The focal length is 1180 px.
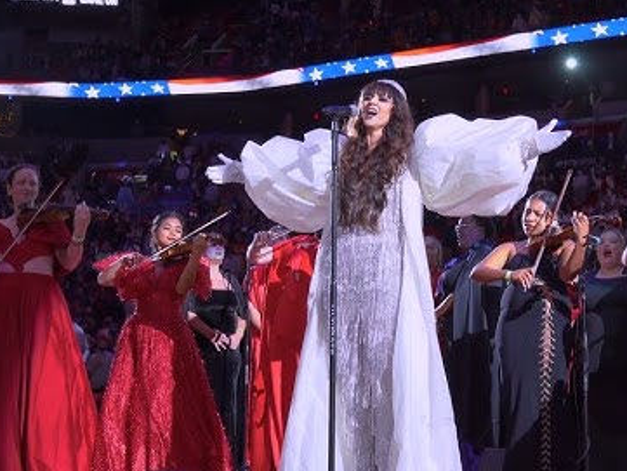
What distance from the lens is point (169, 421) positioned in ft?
21.9

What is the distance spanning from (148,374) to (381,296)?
6.94 feet

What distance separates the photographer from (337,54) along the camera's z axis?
1051 inches

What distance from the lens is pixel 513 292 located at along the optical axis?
19.8 feet

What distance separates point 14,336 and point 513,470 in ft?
8.55

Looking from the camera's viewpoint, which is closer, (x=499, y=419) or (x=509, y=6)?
(x=499, y=419)

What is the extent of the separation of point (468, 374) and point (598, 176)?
1307 centimetres

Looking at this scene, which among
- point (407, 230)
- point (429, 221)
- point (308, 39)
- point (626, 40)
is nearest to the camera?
point (407, 230)

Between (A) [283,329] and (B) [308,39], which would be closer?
(A) [283,329]

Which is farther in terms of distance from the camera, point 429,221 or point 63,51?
point 63,51

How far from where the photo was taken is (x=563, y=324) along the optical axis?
597 cm

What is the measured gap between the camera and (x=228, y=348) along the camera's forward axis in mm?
8046

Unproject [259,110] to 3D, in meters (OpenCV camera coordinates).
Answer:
(-1.38, -3.24, 30.87)

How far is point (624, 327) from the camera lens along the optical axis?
624 centimetres

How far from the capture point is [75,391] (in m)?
6.39

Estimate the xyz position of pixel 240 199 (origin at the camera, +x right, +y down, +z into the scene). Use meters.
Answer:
(-1.52, -0.77, 25.11)

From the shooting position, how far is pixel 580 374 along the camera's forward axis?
6.06m

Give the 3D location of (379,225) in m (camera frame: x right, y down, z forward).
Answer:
(0.29, -0.04, 5.11)

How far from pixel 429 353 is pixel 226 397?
3.49m

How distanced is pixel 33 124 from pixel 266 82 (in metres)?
7.57

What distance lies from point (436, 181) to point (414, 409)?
0.97 m

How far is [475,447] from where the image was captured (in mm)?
7659

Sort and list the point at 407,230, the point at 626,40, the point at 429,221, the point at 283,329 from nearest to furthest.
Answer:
the point at 407,230, the point at 283,329, the point at 429,221, the point at 626,40
